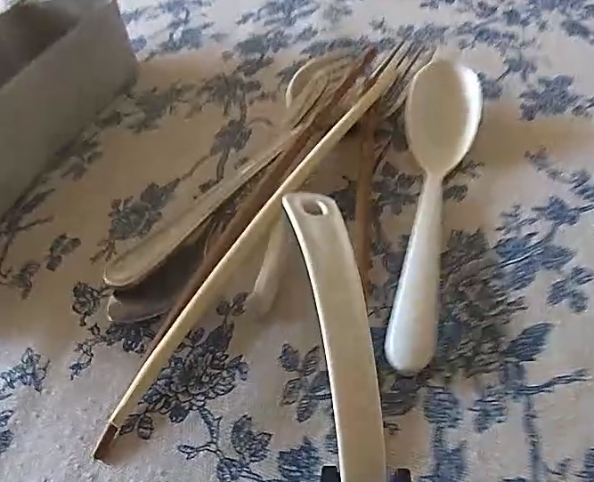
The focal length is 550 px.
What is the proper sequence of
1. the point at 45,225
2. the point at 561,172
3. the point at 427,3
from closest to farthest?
the point at 561,172
the point at 45,225
the point at 427,3

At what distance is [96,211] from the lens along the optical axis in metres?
0.24

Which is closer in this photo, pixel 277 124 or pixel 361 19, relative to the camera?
pixel 277 124

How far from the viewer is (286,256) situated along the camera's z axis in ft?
0.66

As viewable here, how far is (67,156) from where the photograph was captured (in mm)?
275

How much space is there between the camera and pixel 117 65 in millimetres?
301

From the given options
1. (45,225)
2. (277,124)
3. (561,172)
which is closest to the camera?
(561,172)

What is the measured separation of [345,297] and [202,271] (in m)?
0.09

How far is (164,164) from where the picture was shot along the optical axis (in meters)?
0.25

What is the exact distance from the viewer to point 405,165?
0.753 ft

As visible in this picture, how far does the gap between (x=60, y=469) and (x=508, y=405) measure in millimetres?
145

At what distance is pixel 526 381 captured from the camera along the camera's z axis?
0.15m

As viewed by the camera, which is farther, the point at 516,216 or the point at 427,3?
the point at 427,3

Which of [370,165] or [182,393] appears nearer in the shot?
[182,393]

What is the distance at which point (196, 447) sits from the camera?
157 mm

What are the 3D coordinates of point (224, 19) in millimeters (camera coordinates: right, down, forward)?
(-53, -156, 360)

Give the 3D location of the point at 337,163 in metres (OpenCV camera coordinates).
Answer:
(0.017, -0.034, 0.236)

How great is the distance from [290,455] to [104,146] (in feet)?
0.64

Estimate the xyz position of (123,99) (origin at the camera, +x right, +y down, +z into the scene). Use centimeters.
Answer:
(-10.2, -8.6, 30.5)

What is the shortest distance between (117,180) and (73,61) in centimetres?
7.9

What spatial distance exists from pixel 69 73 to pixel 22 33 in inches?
4.76

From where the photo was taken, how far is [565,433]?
0.14 metres

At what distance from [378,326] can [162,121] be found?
170 mm
